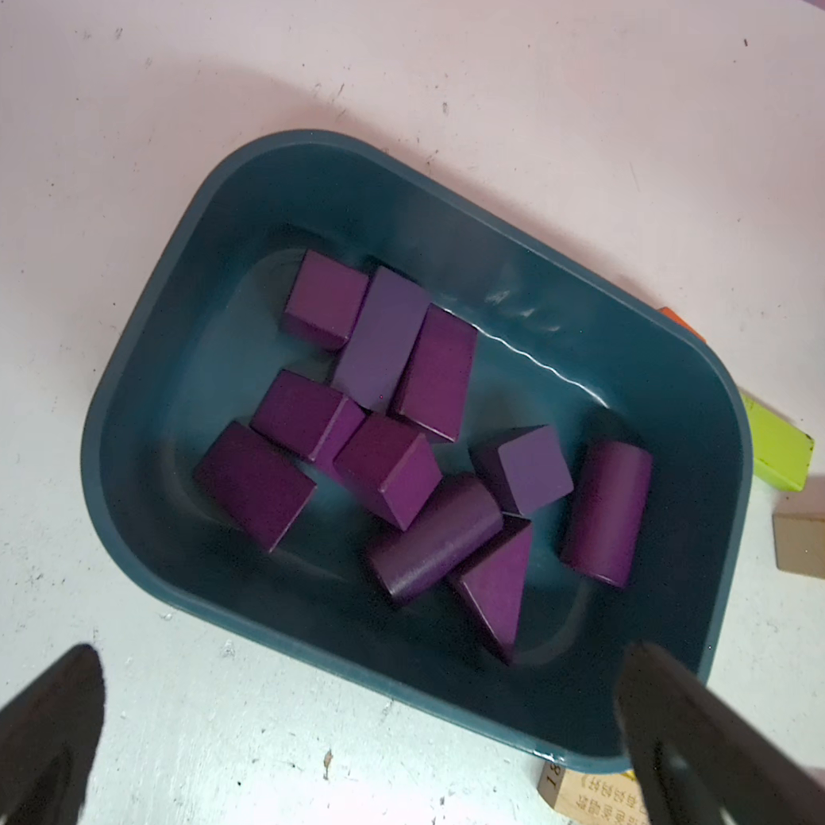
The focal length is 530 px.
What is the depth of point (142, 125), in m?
0.247
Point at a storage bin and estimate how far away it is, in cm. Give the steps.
Location: (124, 402)
Opposite edges: (133, 310), (729, 594)
Size in pixels = sqrt((729 - 133)**2 + (594 - 310)**2) = 660 px
Real size ~ 24.3 cm
Distance = focal length * real size / size in pixels = 530 * 24.3 / 660 = 19.5 cm
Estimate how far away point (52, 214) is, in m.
0.232
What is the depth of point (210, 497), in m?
0.228
